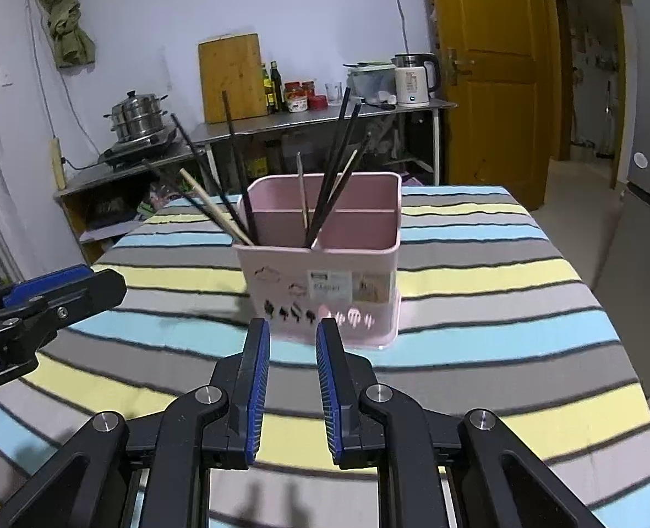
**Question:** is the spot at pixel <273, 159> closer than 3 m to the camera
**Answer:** yes

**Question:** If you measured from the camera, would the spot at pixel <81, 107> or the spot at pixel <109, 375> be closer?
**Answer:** spot at pixel <109, 375>

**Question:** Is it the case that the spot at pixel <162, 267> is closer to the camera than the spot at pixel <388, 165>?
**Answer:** yes

